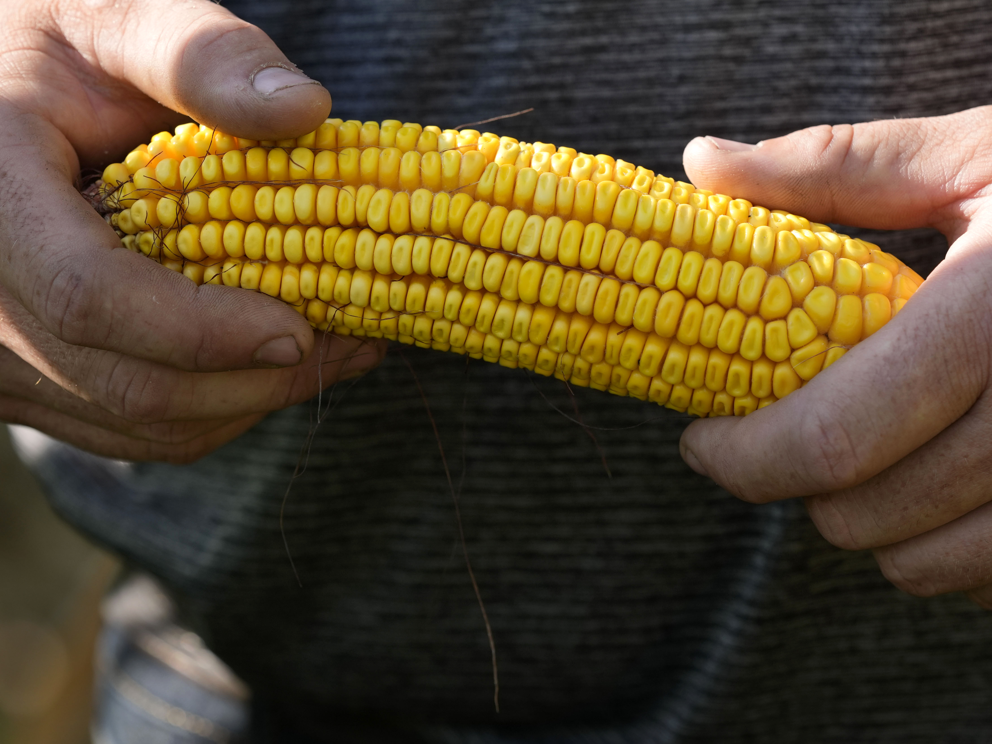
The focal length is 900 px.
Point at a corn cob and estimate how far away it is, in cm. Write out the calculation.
Location: (512, 257)
Edges: (97, 181), (889, 319)
Apparent span = sqrt((889 - 97)**2 + (319 - 181)**2) = 804 px
Real span ~ 18.0 cm
Depth = focal length * real span / apparent span = 900 * 18.0 / 804 = 20.1 cm
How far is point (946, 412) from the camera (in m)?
0.18
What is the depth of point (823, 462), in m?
0.19
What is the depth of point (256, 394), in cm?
21.8
